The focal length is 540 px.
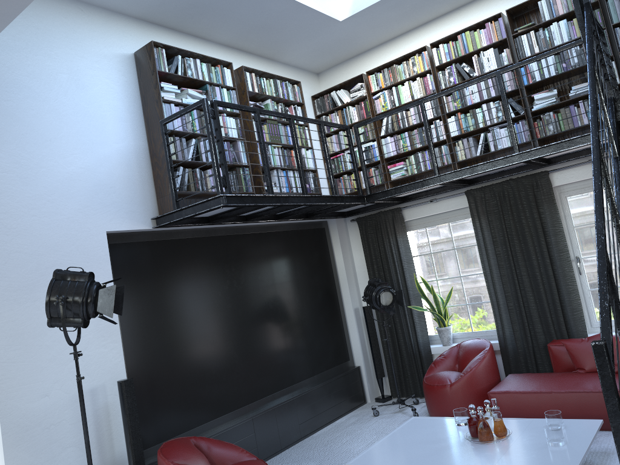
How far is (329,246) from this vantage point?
7167 mm

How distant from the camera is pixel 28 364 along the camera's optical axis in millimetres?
3821

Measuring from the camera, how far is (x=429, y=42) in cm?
661

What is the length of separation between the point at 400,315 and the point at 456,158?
2121 millimetres

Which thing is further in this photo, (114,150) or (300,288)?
(300,288)

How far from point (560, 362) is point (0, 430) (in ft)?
16.1

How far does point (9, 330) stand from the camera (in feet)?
12.4

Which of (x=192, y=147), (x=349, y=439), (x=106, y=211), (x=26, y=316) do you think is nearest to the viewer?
(x=26, y=316)

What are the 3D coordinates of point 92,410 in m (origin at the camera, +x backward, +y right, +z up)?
(-4.11, -1.66, -1.53)

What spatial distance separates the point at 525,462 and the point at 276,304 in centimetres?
316

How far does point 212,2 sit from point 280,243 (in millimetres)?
2757

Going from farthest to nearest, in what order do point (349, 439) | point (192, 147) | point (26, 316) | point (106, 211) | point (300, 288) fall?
point (300, 288) > point (349, 439) > point (192, 147) > point (106, 211) > point (26, 316)

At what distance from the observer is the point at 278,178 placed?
605 centimetres

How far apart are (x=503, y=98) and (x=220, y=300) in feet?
11.3

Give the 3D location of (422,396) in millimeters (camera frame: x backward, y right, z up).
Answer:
(-6632, 1396, -2298)

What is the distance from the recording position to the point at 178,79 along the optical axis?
5232 millimetres

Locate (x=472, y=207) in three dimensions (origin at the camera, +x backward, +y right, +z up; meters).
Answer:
(-6.22, 1.89, 0.03)

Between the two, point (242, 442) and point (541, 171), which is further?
point (541, 171)

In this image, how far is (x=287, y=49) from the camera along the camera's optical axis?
6.64 metres

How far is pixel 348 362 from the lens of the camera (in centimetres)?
694

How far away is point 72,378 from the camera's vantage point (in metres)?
4.04

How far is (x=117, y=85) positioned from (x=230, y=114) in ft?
3.93
